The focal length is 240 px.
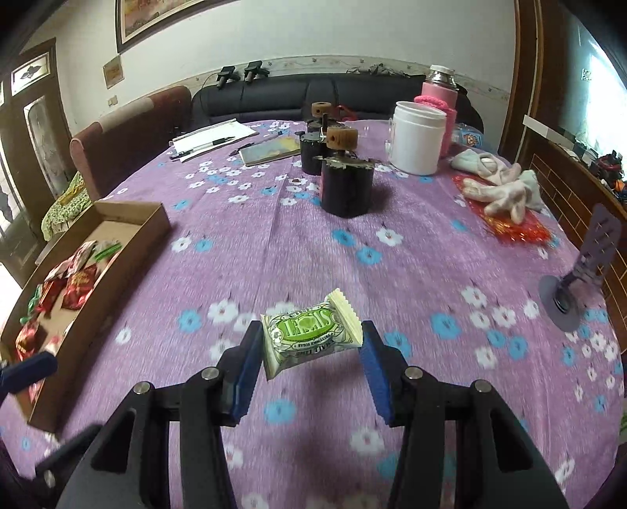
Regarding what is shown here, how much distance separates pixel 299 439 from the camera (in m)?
0.119

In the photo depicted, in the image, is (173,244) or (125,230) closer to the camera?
(173,244)

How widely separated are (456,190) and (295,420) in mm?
358

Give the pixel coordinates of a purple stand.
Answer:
[552,314]

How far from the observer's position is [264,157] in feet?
1.235

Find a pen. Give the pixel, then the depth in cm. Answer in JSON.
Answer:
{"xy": [222, 141], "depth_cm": 46.6}

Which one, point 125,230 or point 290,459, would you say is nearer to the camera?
point 290,459

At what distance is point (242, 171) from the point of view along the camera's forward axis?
358 mm

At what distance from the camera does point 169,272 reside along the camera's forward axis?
214 mm

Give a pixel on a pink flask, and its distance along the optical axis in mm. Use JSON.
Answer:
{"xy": [437, 98], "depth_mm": 304}

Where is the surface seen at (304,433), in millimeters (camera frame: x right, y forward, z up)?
(-5, 122, -105)

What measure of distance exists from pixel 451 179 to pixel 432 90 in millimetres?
171

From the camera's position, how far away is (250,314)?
183 millimetres

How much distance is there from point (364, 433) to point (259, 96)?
151.2 centimetres

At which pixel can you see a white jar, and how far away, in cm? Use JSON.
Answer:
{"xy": [417, 137], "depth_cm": 28.8}

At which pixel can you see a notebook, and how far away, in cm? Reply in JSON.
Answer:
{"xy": [269, 151], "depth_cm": 39.3}

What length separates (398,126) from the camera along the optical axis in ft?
0.978

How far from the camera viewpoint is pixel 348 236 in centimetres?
23.5

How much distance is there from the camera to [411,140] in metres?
0.296

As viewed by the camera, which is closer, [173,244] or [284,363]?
[284,363]

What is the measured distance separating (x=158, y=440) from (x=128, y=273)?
0.217 meters

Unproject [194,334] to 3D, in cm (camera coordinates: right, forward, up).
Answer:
(-9.4, 17.0, -5.7)
